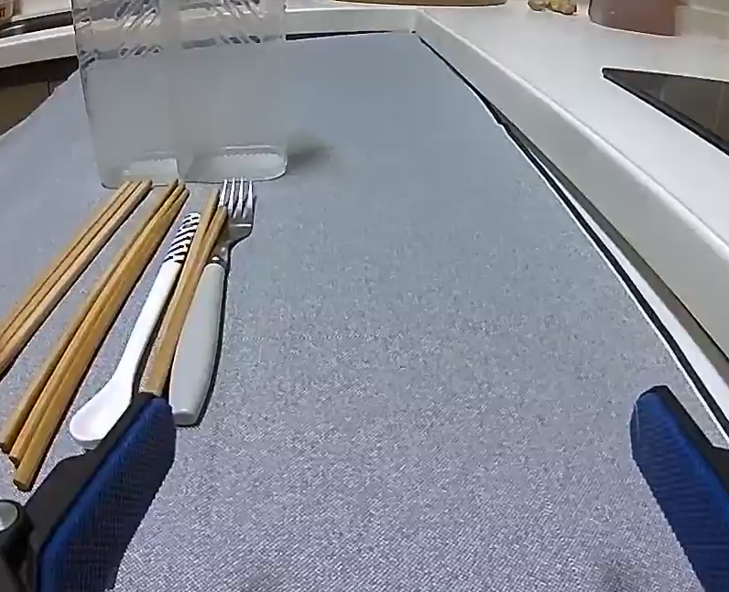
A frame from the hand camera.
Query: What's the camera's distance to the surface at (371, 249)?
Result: 30.9 centimeters
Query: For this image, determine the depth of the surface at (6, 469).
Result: 18.1 centimeters
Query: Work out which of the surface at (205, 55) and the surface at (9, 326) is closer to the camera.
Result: The surface at (9, 326)
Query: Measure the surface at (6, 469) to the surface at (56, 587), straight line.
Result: 15.4 centimeters
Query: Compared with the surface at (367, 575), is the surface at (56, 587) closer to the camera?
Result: Yes
